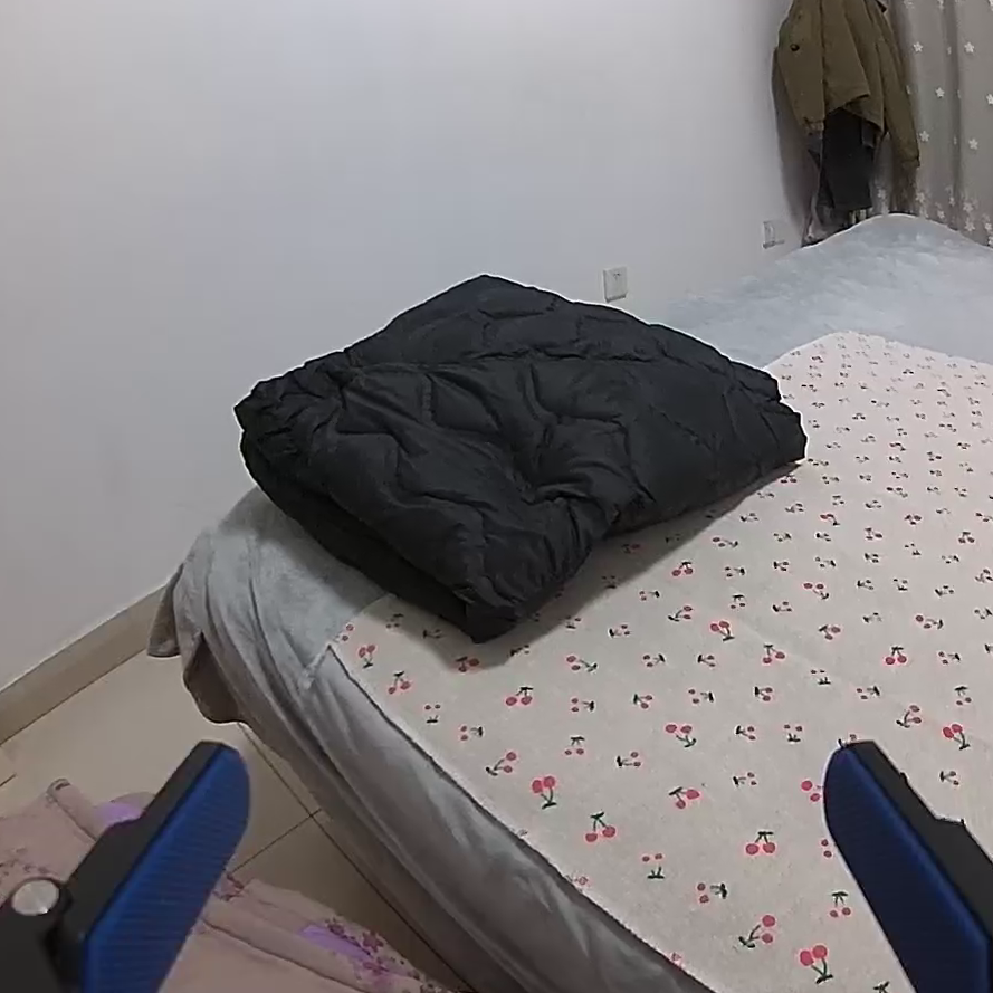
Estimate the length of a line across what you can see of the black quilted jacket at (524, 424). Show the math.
Physical size: about 35.0 cm
Endpoints: (319, 543), (683, 334)
Size in pixels = sqrt((683 - 319)^2 + (543 - 334)^2) = 420 px
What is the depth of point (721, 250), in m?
2.078
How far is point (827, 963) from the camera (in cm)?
23.7
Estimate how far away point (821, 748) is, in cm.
31.9
